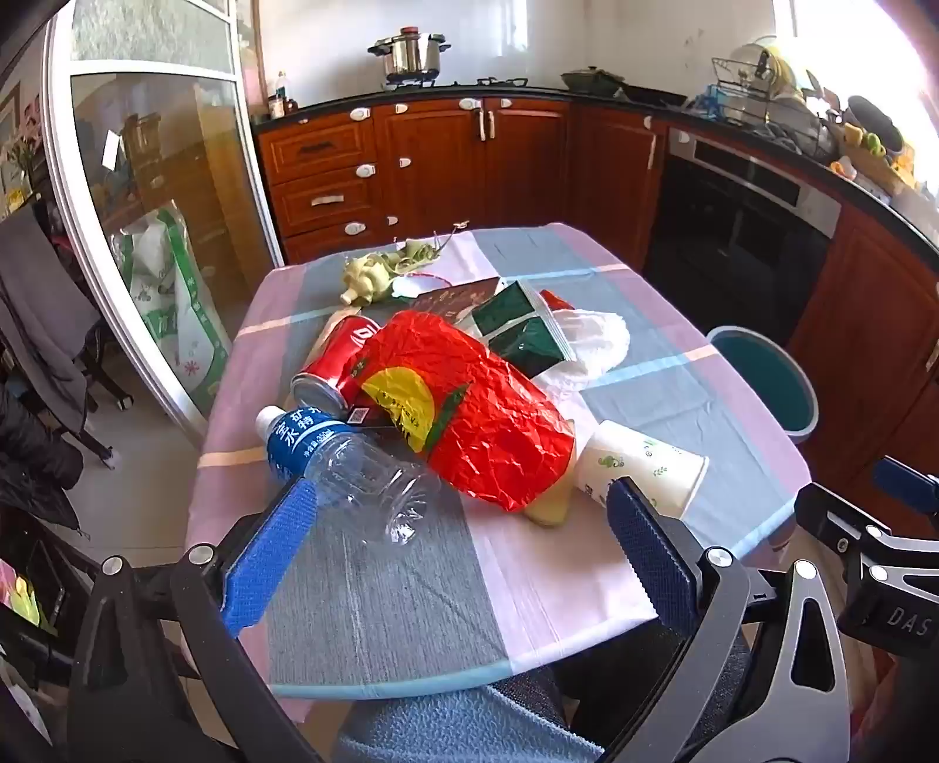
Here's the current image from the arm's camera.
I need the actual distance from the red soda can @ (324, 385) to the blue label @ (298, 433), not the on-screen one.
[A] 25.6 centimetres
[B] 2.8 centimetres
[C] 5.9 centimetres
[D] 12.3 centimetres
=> C
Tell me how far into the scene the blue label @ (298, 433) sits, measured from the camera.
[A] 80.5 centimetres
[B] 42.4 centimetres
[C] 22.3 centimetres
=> C
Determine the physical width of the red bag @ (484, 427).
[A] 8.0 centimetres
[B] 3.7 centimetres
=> A
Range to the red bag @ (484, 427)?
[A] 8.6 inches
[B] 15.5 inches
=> A
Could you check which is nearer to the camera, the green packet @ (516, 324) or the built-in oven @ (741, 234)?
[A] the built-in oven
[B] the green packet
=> B
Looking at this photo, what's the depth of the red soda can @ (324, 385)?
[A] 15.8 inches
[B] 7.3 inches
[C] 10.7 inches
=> C
